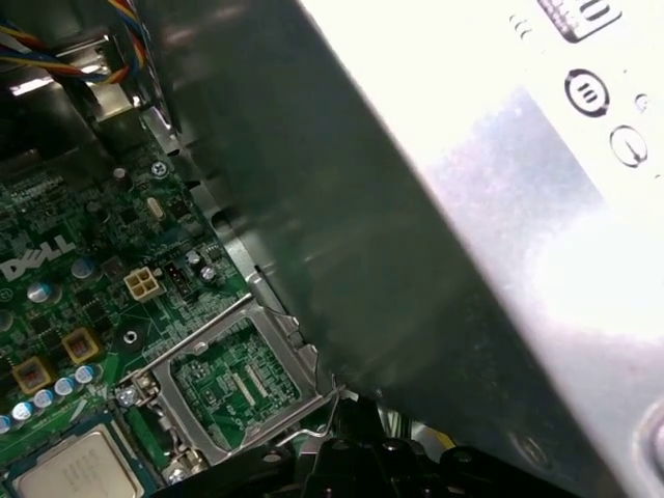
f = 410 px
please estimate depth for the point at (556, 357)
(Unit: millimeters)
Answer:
42 mm
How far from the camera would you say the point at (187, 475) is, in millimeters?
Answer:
155 mm
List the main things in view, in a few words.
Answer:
Circuit board, processor, metal socket frame, metal casing, coloured wires, black gripper
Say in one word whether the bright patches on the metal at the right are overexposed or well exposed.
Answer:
Overexposed
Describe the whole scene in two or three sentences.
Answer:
A green Dell circuit board sits inside a metal computer case, with a square metal socket frame and a silver-topped processor near the bottom. A large shiny metal panel with printed symbols fills the right side, and twisted coloured wires run across the top left. Black parts, probably of the gripper, show at the bottom edge.
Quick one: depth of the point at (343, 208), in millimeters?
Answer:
65 mm
